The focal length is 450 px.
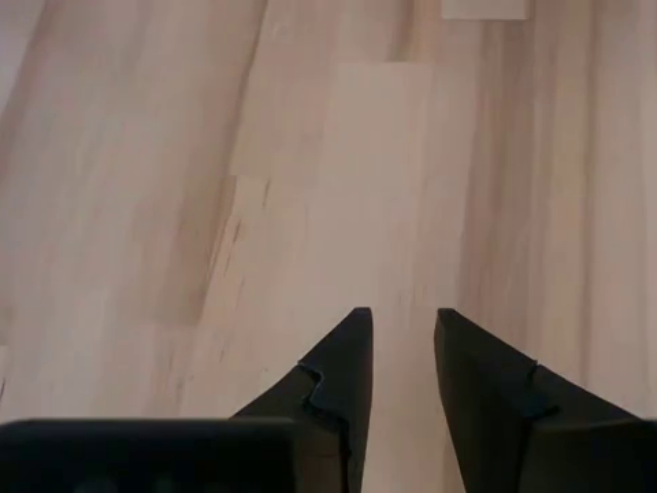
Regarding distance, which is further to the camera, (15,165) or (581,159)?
(15,165)

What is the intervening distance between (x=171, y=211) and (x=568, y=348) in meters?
0.185

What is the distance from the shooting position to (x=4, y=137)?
0.253 m

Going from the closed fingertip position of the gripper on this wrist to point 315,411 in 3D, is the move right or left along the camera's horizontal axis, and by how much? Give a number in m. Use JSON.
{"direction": "left", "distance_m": 0.021}

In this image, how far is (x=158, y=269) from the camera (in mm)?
212

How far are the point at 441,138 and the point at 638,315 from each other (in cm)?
10.9

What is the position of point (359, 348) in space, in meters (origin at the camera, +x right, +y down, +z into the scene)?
(0.006, 0.019, 0.081)

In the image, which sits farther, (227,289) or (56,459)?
(227,289)

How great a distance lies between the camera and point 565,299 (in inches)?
6.71

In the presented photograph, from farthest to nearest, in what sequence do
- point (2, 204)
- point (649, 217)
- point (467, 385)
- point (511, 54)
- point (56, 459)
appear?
point (2, 204)
point (511, 54)
point (649, 217)
point (467, 385)
point (56, 459)

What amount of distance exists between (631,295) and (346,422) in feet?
0.511

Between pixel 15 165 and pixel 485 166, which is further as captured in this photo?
pixel 15 165

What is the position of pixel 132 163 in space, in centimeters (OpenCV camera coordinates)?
(-9.8, -4.2, 23.1)

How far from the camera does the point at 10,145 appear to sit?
9.87 inches

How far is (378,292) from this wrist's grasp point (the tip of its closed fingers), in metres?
0.080

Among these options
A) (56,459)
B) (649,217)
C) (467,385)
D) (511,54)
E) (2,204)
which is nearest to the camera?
(56,459)

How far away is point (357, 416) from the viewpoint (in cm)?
7.7

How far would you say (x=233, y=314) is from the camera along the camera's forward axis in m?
0.198

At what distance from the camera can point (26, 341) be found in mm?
216

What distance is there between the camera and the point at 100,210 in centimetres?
22.7

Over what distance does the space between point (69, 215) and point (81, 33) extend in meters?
0.111

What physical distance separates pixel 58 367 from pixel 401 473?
6.24 inches

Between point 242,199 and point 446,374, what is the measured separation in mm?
143

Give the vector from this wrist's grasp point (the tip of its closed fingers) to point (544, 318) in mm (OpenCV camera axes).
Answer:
(67, 10, 63)

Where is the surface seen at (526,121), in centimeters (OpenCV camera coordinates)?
(8.9, -5.7, 19.4)

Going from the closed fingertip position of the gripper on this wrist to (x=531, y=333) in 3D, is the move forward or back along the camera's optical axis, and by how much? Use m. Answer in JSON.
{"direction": "forward", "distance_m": 0.062}

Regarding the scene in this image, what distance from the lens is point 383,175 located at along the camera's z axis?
0.660 feet
